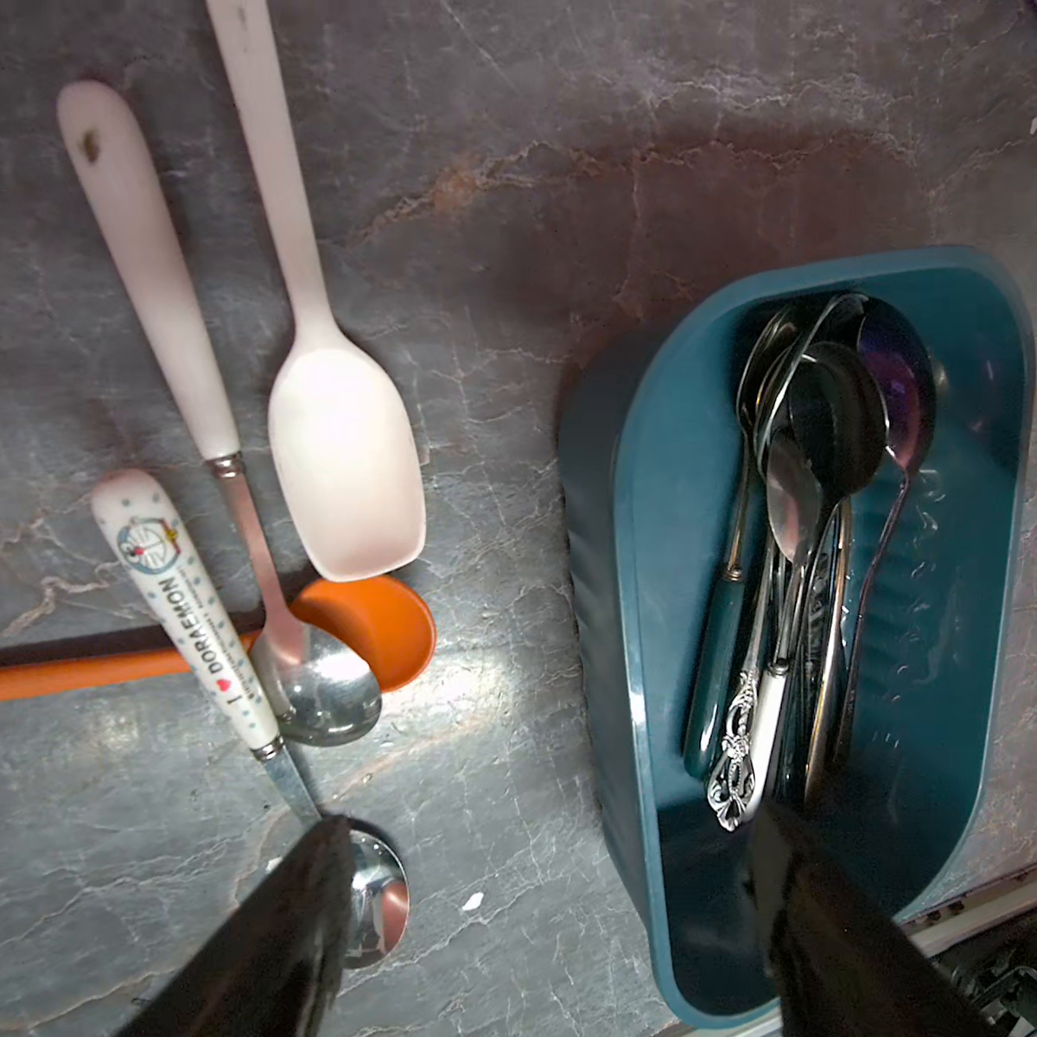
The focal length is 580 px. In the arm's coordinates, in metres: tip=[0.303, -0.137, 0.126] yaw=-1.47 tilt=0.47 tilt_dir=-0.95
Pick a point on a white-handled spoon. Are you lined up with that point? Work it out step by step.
White-handled spoon: at (340, 429)
Spot straight below the gripper: (430, 617)
Error right in the picture: about -0.022 m
Error up in the picture: about 0.054 m
Picture right, in the arm's axes = (cos(yaw), sin(yaw)) = (cos(-1.47), sin(-1.47)) = (0.101, -0.995)
Picture up, in the arm's axes = (-sin(yaw), cos(yaw)) = (0.995, 0.101)
Move = error right * picture right + error up * picture up = -0.022 * (0.101, -0.995) + 0.054 * (0.995, 0.101) = (0.052, 0.027) m
New position = tip + move = (0.303, -0.137) + (0.052, 0.027) = (0.355, -0.110) m
Length of the move = sqrt(0.052^2 + 0.027^2) = 0.059 m
Lined up (within 0.02 m)? 0.059 >= 0.02, so no
